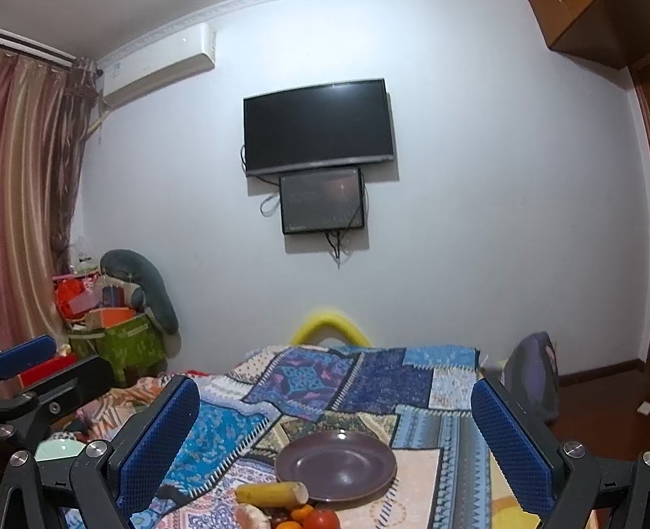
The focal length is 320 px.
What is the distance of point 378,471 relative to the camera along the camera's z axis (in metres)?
0.422

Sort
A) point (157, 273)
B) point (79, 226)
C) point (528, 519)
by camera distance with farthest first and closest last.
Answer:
point (79, 226) → point (157, 273) → point (528, 519)

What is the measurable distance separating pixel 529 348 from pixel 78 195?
292.4cm

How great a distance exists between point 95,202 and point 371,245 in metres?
1.840

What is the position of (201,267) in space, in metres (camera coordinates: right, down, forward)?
(-0.675, 0.007, 1.691)

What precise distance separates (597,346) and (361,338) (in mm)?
1471

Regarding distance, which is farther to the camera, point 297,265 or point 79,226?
point 79,226

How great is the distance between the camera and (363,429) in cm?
56.3

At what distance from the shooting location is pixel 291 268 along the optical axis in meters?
1.618

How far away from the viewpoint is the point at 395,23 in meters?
1.409

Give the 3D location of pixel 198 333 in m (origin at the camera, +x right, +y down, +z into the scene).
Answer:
(-0.726, 0.385, 1.730)

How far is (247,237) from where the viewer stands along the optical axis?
164.0 cm

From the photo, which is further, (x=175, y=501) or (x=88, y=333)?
(x=88, y=333)

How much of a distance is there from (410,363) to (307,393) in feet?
0.882

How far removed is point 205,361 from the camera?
174.2 centimetres

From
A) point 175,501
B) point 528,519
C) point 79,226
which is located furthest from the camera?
point 79,226

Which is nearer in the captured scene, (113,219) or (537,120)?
(537,120)

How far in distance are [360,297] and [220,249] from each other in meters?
0.774

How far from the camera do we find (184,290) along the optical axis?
171.8 cm

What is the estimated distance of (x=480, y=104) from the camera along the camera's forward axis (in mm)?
1391

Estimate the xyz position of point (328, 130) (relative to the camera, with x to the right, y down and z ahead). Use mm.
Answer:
(12, -641, 1463)

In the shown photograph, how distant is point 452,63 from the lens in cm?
139.0

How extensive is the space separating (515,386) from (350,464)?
1226mm
